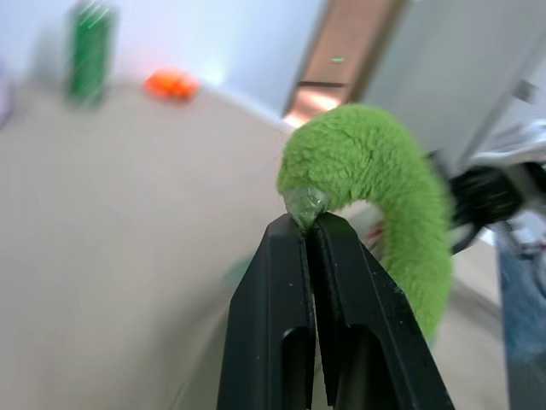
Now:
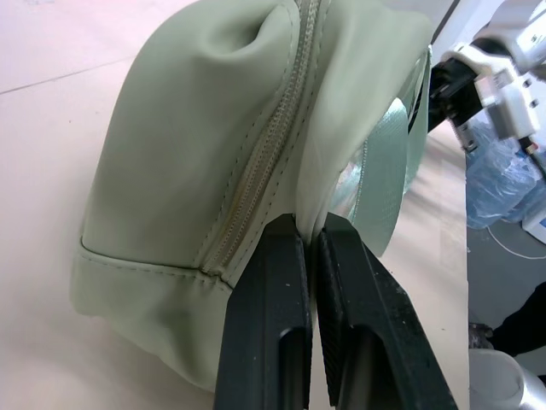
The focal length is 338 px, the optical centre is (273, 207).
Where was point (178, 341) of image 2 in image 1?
out of view
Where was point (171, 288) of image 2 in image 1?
out of view
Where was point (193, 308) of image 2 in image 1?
out of view
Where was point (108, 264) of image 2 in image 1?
out of view
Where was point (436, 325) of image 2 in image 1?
out of view
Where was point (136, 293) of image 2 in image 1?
out of view
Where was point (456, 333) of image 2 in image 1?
out of view
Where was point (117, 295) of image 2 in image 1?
out of view
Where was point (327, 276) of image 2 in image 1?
on the gripper
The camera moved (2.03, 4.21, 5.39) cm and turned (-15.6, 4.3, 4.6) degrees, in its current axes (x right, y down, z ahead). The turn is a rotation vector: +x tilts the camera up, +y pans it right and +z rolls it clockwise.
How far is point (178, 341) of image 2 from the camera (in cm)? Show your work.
Match in image 1: out of view, so can't triangulate
Estimated depth ~ 12.3 cm
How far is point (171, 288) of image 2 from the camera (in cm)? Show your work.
Match in image 1: out of view, so can't triangulate
Estimated depth ~ 11.4 cm
